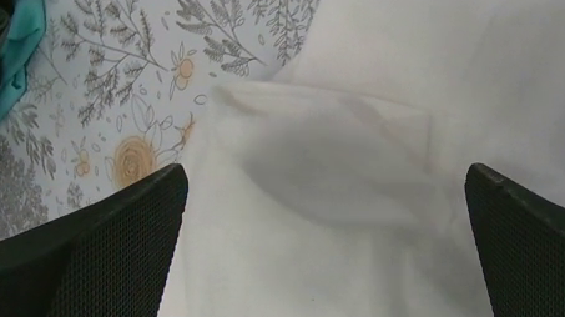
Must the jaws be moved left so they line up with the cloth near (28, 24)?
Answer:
Yes.
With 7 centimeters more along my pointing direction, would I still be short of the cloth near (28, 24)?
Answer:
Yes.
